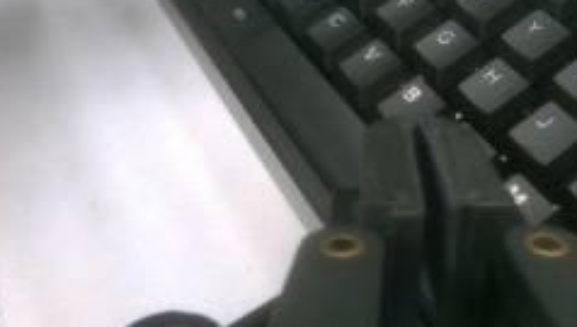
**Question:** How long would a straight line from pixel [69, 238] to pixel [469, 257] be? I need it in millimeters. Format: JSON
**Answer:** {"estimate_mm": 135}

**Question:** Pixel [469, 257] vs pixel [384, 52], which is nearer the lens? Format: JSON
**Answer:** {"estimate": "pixel [469, 257]"}

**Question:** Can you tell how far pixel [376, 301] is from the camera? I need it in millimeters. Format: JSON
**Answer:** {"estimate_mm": 59}

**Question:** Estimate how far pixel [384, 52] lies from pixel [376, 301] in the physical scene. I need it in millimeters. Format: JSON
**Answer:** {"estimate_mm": 95}

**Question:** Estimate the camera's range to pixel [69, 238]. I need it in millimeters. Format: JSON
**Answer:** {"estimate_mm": 172}

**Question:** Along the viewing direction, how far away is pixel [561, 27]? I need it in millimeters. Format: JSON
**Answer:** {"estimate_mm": 124}

